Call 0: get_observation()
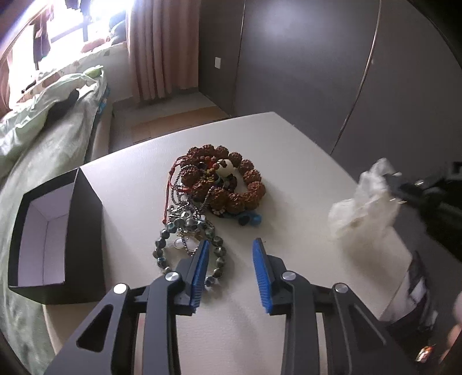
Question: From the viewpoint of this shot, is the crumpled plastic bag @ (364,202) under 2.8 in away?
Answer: No.

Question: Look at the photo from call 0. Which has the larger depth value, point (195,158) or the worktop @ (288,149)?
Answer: The worktop @ (288,149).

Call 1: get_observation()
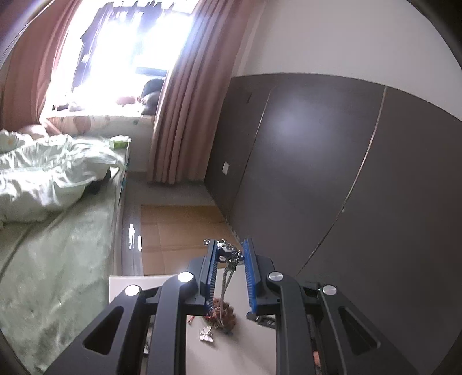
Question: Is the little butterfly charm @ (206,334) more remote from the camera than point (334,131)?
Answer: No.

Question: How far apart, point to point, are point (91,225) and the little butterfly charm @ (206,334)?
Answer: Approximately 19.6 in.

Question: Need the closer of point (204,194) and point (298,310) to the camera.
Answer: Point (298,310).

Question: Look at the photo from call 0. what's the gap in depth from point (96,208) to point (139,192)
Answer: Approximately 1.5 in.

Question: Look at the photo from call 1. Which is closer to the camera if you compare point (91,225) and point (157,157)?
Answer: Point (91,225).

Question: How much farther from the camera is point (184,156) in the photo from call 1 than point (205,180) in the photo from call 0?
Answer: 57.4 in.

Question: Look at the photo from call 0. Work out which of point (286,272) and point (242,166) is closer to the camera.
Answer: Point (286,272).

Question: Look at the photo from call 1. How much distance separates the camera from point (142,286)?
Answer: Approximately 14.3 in.

